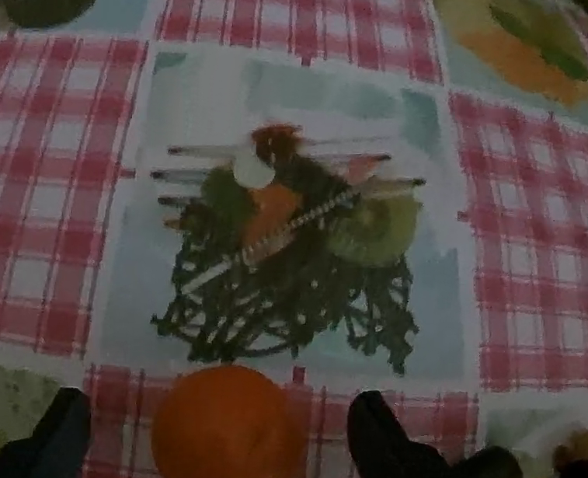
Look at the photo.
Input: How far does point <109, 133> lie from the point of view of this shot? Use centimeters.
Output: 15.5
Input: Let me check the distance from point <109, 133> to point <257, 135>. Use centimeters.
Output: 5.3
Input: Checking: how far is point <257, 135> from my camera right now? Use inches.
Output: 6.6
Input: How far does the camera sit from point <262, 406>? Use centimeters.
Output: 10.5
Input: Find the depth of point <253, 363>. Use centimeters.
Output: 13.6
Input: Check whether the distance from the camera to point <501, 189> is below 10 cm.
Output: no
